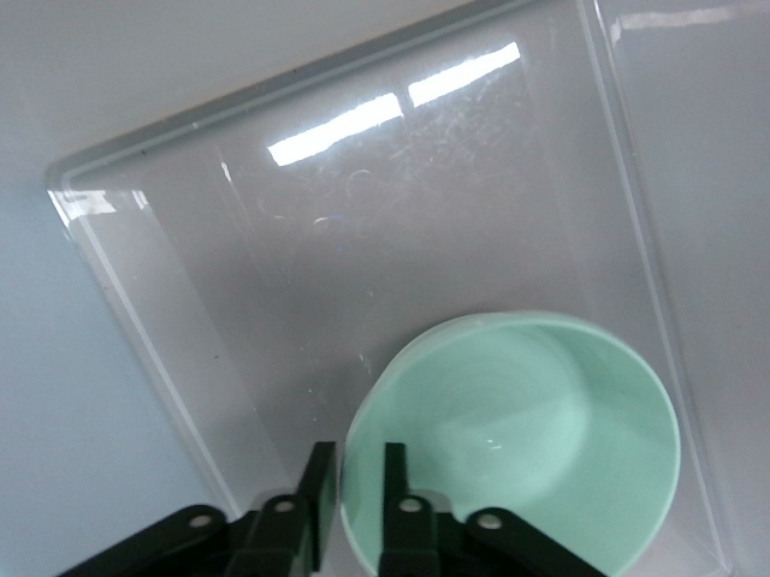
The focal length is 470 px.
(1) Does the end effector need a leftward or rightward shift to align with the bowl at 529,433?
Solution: Right
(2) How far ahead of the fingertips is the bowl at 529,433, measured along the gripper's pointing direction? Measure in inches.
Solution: 1.4 inches
